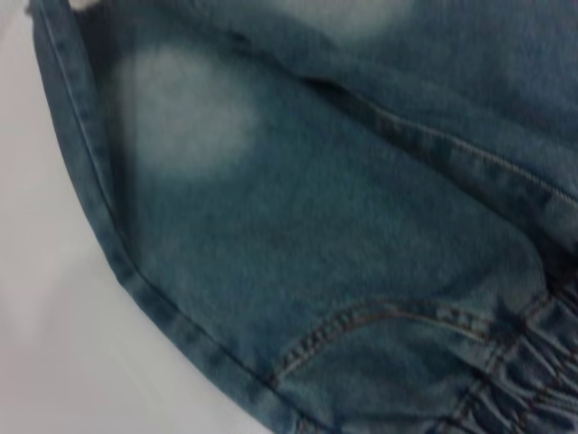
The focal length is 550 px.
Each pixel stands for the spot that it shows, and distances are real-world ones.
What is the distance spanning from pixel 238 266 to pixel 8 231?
196 millimetres

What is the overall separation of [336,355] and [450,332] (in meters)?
0.06

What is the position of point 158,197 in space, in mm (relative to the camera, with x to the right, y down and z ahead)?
(-93, -14, 374)

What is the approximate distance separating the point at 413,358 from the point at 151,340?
6.09 inches

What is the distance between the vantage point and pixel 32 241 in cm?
39.7

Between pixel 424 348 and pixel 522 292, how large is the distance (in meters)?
0.06

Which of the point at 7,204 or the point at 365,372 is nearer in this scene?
the point at 365,372

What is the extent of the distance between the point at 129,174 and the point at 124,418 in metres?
0.17

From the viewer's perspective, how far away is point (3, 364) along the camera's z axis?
1.167 feet

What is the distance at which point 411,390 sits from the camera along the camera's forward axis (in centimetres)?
27.4

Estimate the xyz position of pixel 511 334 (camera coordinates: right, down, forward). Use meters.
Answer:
(0.105, 0.056, 0.267)

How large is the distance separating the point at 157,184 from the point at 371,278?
16.7 centimetres

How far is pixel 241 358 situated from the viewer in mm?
309

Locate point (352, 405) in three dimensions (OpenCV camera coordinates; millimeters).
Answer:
(29, 94, 277)

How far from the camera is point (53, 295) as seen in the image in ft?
1.21

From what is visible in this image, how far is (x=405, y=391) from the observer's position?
27.4cm

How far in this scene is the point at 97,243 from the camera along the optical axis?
1.236 feet

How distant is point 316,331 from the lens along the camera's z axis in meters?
0.30

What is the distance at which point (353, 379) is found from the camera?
28.1 cm

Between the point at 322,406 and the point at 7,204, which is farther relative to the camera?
the point at 7,204

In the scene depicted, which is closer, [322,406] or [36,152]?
[322,406]
